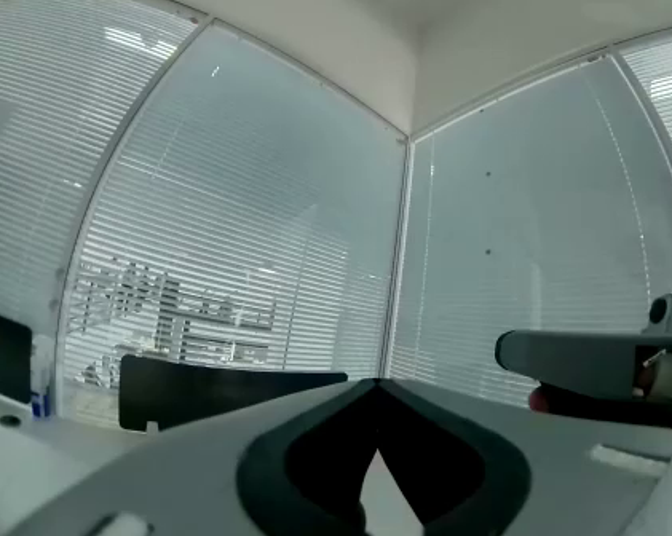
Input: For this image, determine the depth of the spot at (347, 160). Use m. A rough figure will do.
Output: 1.04m
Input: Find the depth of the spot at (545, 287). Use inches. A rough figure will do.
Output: 22in
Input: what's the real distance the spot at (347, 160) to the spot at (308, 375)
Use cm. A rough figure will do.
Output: 91cm
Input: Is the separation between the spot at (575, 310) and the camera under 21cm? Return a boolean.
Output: false
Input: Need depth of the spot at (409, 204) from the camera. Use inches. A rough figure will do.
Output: 46in
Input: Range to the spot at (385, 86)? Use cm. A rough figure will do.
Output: 123cm
